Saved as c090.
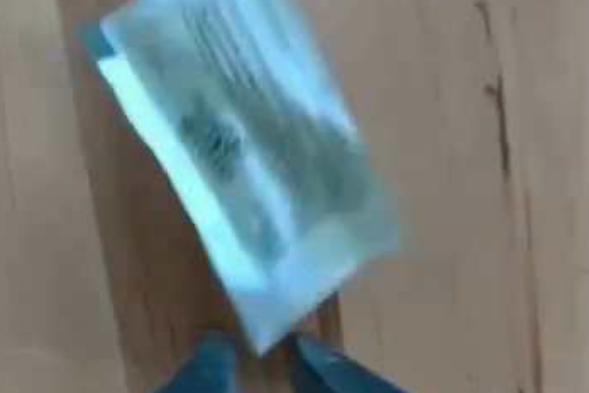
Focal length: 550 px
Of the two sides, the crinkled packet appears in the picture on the left.
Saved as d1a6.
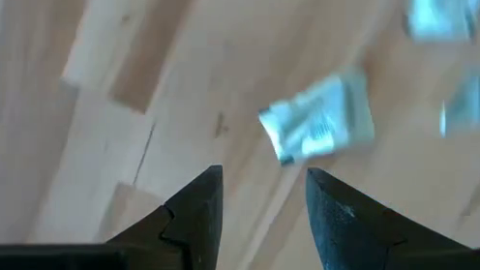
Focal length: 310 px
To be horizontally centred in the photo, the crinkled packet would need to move left.
